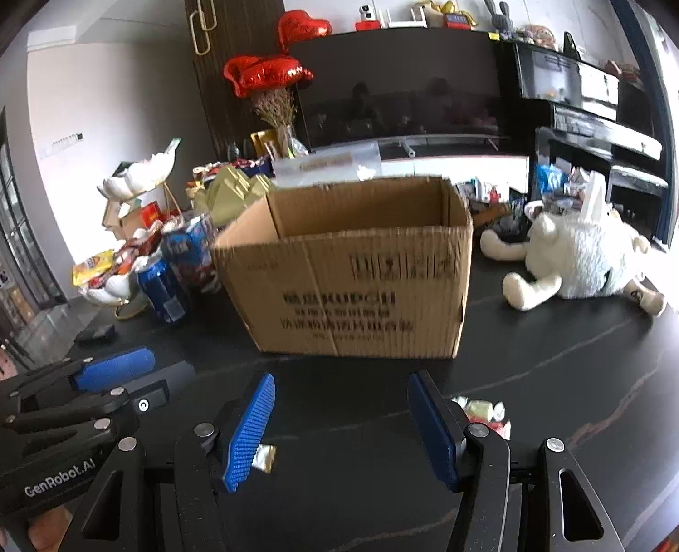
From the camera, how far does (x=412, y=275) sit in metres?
0.21

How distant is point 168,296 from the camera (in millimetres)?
387

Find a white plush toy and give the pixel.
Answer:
(582, 263)

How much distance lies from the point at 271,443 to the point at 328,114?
1.63 meters

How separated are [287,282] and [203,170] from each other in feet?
5.19

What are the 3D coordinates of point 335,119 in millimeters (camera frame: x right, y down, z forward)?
(-25, -916, 1447)

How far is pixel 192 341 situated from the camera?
367mm

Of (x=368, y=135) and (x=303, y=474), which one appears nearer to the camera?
(x=303, y=474)

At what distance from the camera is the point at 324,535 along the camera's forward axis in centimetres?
14.4

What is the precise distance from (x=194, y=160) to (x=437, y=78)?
2.79m

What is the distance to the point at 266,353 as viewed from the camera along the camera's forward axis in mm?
324

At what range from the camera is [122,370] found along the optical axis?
0.12 meters

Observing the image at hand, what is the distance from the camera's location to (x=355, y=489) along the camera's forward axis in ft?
0.58

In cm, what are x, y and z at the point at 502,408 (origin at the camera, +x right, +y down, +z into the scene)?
(14.7, 11.6, 19.9)

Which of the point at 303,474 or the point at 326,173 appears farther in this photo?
the point at 326,173

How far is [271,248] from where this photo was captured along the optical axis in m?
0.23

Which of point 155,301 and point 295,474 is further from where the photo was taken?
point 155,301

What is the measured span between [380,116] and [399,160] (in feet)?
1.26
